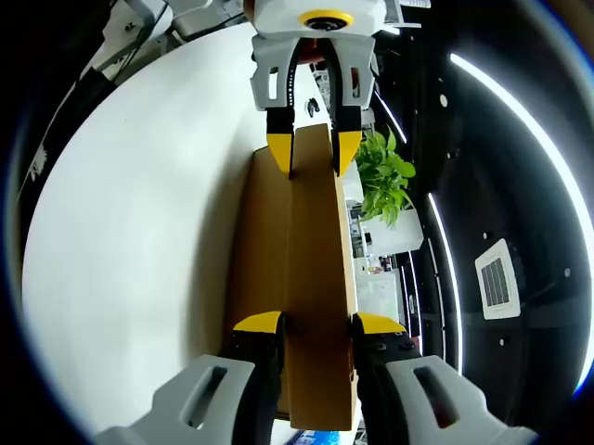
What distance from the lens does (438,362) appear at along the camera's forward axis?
0.157 feet

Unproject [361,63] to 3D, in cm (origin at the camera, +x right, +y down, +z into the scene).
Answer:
(4.3, -13.8, 11.9)

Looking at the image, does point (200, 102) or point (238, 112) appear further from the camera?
point (238, 112)

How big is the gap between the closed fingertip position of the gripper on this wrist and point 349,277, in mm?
25

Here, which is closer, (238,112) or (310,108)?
(238,112)

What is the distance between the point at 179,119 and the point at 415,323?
6.040 meters

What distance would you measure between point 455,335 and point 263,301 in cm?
484.6

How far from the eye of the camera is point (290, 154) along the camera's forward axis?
16.3cm

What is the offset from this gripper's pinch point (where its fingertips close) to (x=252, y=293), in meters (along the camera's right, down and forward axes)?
(-0.056, -0.003, 0.013)

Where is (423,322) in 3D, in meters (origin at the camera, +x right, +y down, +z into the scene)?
(3.162, 2.716, 4.351)

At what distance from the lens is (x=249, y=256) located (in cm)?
16.0

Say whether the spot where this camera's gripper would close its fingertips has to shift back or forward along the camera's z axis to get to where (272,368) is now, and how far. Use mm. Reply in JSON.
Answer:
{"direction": "back", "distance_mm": 64}

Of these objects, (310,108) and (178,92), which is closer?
(178,92)

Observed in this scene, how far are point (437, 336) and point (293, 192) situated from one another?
5.657 metres

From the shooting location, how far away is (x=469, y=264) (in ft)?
8.212

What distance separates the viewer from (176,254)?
0.385 ft

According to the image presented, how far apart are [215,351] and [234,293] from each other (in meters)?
0.057

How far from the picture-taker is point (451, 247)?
3.099 metres

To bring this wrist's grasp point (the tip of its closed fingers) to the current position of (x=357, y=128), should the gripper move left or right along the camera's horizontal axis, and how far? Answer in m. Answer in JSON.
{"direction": "right", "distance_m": 0.030}

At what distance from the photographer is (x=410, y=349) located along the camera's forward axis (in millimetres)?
62

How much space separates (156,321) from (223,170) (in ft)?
0.514

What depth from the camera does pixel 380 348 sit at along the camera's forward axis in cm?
6.7

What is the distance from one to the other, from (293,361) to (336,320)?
0.038m

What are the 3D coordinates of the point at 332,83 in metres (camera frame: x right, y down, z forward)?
(0.019, -0.124, 0.138)

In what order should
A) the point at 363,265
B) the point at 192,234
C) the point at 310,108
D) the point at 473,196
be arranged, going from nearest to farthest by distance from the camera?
the point at 192,234 → the point at 310,108 → the point at 473,196 → the point at 363,265

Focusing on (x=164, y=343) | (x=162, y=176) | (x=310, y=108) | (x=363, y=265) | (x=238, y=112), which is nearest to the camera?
(x=164, y=343)

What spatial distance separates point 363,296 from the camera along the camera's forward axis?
3.610 ft
